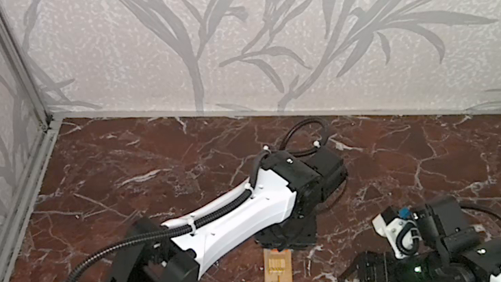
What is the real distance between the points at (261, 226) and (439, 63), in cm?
75.6
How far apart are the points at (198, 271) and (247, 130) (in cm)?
71.7
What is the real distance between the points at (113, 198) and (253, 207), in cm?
57.5
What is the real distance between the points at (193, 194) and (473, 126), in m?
0.695
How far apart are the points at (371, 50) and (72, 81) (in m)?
0.710
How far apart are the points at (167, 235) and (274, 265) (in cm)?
41.2
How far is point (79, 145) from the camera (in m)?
1.185
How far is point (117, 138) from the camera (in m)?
1.204
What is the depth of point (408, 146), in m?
1.192
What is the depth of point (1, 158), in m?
1.113
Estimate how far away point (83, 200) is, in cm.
108.4
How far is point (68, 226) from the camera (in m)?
1.047
